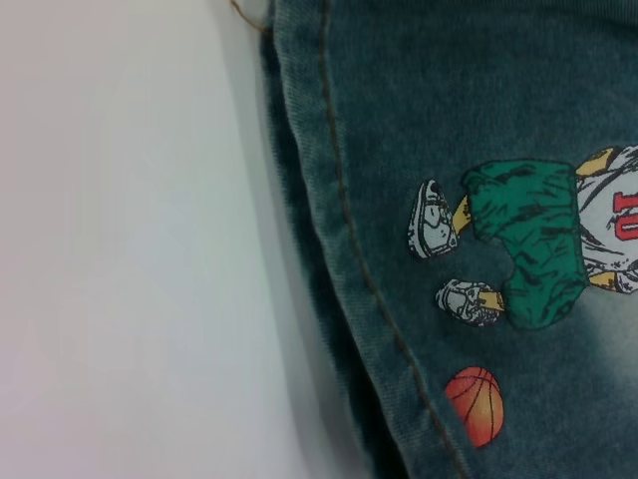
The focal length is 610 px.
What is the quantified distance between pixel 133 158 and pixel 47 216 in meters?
0.03

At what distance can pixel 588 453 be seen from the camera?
0.24 m

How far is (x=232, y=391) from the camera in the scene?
173 millimetres

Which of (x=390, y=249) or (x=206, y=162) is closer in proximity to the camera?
(x=206, y=162)

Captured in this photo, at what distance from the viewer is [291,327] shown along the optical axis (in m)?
0.18

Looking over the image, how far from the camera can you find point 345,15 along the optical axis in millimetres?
182

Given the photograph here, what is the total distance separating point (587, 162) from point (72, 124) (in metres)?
0.19

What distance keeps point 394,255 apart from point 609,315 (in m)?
0.11

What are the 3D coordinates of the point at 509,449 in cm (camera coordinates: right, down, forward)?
(7.0, 7.4, 21.9)

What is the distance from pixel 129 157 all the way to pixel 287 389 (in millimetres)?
80

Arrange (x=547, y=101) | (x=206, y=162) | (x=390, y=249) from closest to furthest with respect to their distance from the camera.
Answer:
1. (x=206, y=162)
2. (x=390, y=249)
3. (x=547, y=101)

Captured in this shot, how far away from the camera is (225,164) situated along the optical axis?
0.17 m

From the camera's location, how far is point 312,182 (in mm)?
179

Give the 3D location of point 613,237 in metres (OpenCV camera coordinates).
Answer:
(0.124, -0.003, 0.253)

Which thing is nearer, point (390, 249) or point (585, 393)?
point (390, 249)

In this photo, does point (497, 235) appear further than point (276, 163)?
Yes

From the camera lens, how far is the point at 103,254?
6.14 inches

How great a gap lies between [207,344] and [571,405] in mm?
151

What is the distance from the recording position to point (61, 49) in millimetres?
151

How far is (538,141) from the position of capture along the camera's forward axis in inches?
9.00

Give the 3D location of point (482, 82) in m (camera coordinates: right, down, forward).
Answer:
(0.060, -0.056, 0.214)

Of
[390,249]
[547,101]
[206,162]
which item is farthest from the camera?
[547,101]
